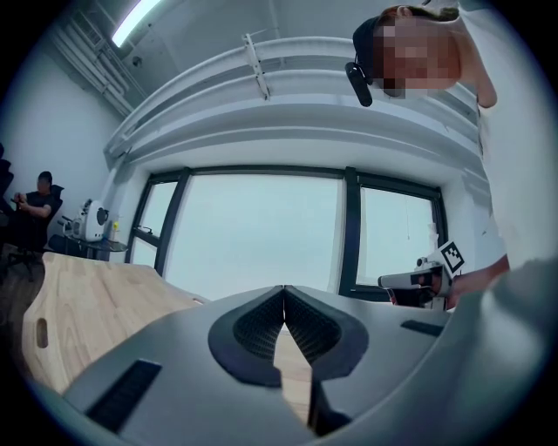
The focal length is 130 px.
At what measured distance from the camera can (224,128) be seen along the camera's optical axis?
3.227ft

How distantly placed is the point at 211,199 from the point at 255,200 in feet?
1.597

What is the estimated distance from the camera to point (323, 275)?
34.22 inches

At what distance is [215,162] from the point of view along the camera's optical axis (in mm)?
1178

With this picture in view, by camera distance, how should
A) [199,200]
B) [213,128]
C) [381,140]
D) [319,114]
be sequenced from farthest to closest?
[199,200] > [213,128] > [319,114] > [381,140]

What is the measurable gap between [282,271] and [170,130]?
5.986ft

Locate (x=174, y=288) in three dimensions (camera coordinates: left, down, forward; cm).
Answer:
(63.2, 41.2, 61.0)

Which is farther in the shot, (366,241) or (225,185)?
(225,185)

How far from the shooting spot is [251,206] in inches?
43.88

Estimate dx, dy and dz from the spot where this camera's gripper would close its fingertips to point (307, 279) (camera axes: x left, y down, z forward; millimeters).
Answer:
(-186, 369, 773)

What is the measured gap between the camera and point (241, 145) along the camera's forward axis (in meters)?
0.903

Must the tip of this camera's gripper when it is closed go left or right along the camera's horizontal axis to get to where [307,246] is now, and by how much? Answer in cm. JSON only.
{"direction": "right", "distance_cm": 19.1}

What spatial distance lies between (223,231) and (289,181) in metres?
0.721

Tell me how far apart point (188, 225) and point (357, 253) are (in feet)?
5.007

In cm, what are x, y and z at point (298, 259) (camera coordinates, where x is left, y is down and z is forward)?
(-13.4, 28.4, 93.1)

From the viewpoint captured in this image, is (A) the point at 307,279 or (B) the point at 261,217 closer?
(A) the point at 307,279

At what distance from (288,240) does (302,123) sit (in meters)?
0.896

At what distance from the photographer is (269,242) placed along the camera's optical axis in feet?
3.284

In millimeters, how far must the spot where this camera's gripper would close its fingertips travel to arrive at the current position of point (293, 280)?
879

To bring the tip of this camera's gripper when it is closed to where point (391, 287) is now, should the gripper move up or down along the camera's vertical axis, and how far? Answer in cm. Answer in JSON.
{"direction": "down", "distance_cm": 6.7}

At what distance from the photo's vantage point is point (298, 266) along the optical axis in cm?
91.6

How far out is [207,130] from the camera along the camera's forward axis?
102.4 centimetres

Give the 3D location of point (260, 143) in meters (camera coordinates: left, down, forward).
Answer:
(0.144, -0.558, 0.862)

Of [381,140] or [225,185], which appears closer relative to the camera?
[381,140]

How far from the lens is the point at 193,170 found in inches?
52.44

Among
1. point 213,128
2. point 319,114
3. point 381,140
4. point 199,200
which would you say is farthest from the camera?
point 199,200

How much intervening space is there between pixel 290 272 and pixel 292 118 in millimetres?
1155
